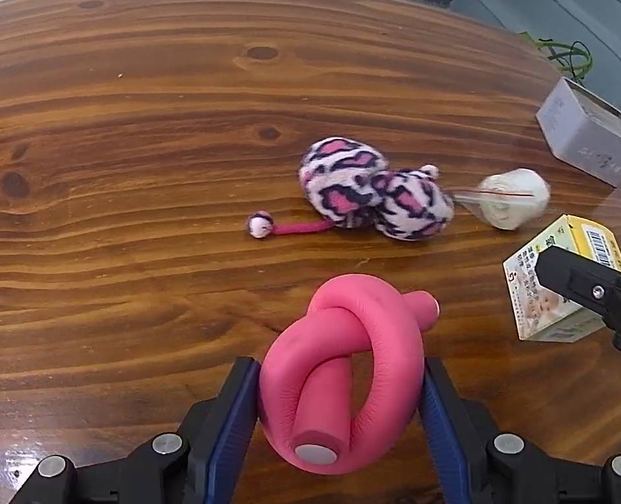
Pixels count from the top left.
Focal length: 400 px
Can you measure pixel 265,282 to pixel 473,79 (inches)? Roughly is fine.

14

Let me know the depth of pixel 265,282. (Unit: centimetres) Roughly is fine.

20

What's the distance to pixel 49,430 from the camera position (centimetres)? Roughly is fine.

14

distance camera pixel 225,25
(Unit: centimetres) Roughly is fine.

34

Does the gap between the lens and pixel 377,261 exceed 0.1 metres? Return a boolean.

True

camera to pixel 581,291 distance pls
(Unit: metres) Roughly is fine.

0.13

